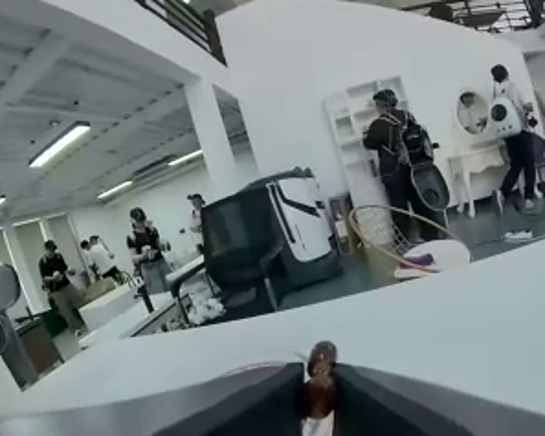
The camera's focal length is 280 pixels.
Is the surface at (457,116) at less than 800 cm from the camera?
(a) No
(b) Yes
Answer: b
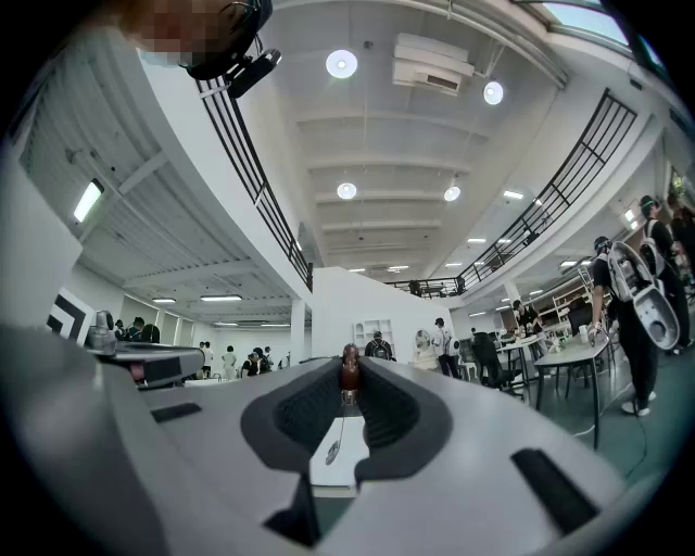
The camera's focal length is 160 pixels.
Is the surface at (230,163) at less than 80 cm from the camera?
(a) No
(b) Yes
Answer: a
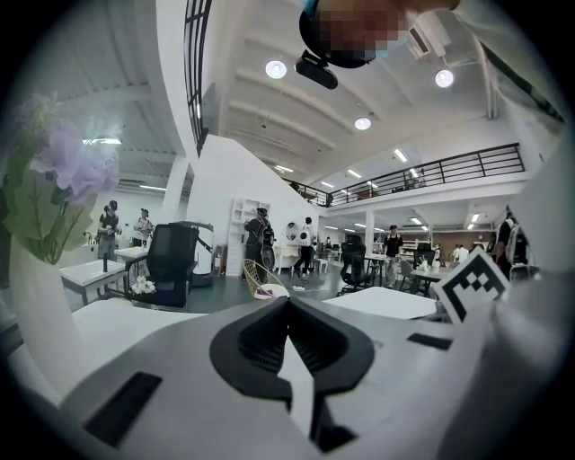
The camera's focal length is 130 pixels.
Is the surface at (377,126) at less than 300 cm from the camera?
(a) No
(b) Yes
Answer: a
